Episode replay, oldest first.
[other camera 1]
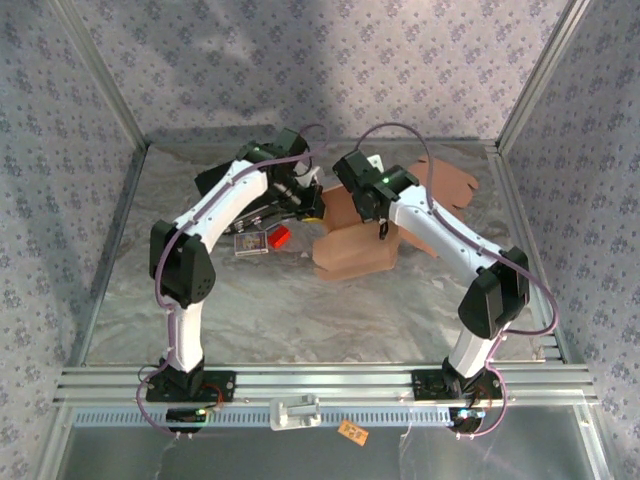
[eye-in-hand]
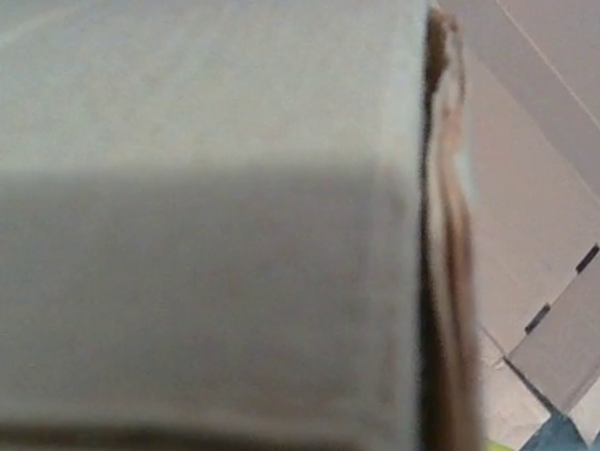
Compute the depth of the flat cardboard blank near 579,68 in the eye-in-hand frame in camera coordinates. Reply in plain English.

Looking through the camera, the flat cardboard blank near 579,68 in the eye-in-hand frame is about 34.8cm away.

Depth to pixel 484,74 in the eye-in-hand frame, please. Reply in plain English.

Pixel 484,74 in the eye-in-hand frame has a depth from the camera of 32.5cm.

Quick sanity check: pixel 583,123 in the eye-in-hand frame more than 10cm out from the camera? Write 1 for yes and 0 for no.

1

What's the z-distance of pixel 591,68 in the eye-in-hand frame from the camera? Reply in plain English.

The camera sees pixel 591,68 in the eye-in-hand frame at a depth of 35.1cm.

